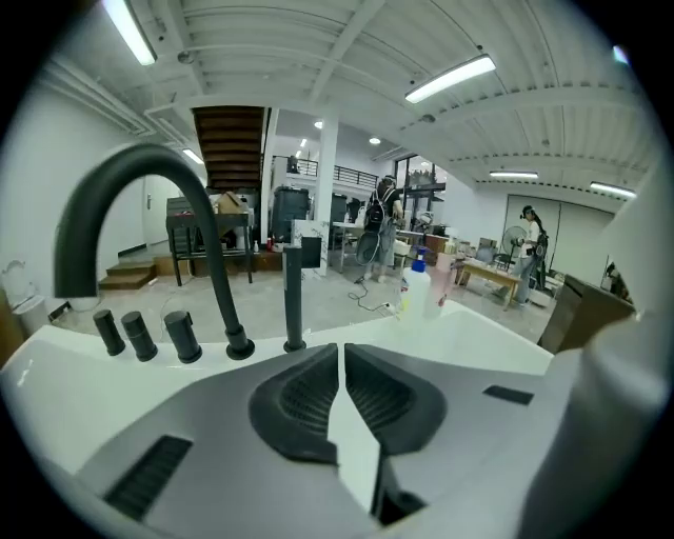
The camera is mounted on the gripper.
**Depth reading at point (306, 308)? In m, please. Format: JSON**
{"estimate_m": 1.44}

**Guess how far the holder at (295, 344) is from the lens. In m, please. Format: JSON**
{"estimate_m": 0.27}

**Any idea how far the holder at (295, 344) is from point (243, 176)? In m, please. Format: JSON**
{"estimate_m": 4.12}

